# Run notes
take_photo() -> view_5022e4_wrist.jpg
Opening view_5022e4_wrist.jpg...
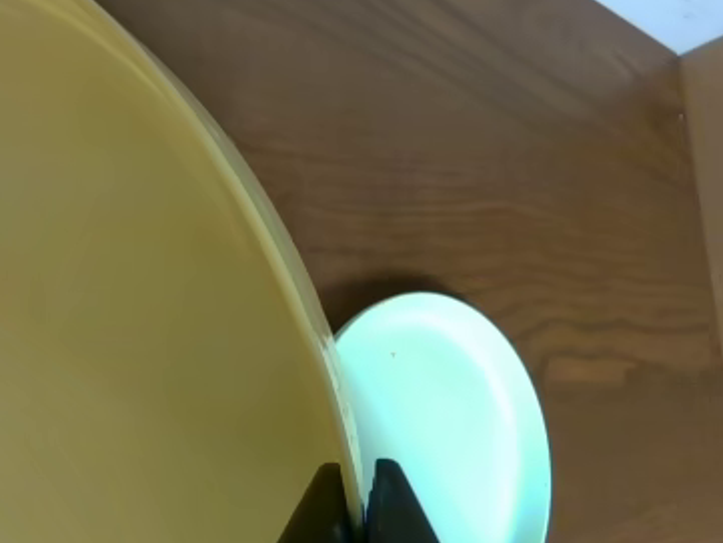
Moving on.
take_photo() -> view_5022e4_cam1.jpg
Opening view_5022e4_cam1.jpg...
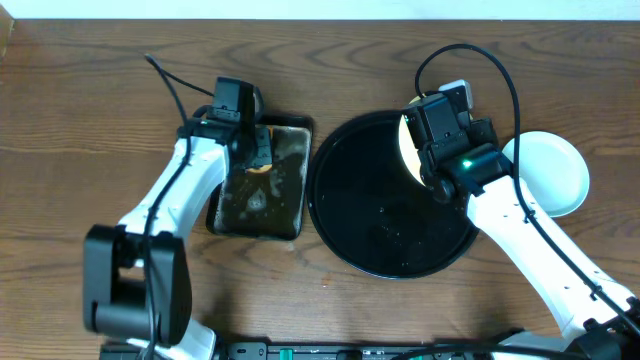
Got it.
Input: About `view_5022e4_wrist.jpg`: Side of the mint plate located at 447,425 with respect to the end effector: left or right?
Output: right
